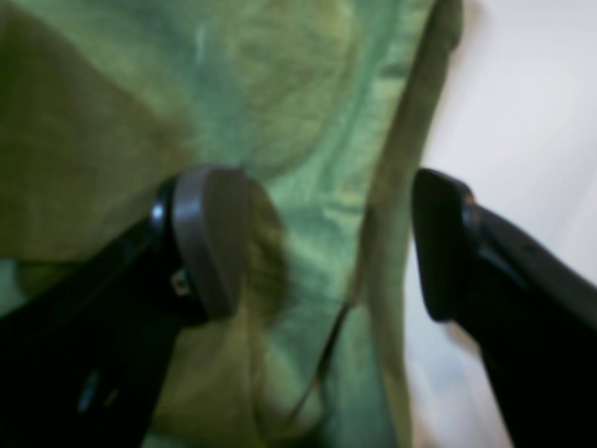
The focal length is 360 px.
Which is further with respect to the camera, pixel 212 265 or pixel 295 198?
pixel 295 198

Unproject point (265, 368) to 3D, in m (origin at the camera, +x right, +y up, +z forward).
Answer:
(-0.010, -0.043, 0.109)

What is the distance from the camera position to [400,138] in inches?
4.50

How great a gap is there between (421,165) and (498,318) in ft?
0.210

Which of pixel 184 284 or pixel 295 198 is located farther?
pixel 295 198

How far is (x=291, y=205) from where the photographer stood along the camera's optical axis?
0.112m

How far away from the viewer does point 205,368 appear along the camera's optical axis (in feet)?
0.337

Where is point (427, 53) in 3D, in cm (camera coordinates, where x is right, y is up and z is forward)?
(4.4, 5.8, 11.9)

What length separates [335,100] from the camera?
113 mm

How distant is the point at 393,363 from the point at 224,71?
105mm

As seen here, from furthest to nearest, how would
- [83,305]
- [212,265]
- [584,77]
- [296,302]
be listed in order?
1. [584,77]
2. [296,302]
3. [212,265]
4. [83,305]

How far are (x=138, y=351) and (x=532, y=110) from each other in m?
0.157

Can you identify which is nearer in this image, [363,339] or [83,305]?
[83,305]

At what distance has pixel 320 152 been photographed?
11.3cm

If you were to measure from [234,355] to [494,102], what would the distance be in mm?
130

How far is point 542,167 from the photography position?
5.44 inches

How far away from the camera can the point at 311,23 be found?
111 millimetres

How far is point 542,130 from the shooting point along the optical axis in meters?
0.137

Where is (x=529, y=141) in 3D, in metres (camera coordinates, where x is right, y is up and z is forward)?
(0.093, 0.033, 0.137)

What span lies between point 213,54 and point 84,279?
7.2 cm

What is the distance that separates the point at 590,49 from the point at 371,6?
10.3 cm

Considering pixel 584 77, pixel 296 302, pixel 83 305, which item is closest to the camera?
pixel 83 305

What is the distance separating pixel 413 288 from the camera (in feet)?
0.383
